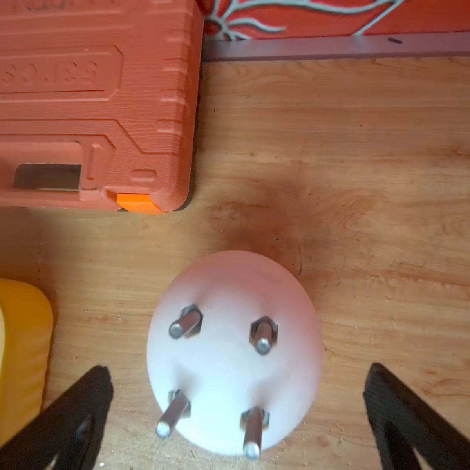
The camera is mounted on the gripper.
Prompt: if the hand moves 6 centimetres straight ahead, does it still fall short of the white dome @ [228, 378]
Write 1 for yes and 0 for no.
Response: 0

Prompt: gripper axis vs the white dome: inside 1.6 centimetres? Write 1 for yes and 0 for no.
Response: 0

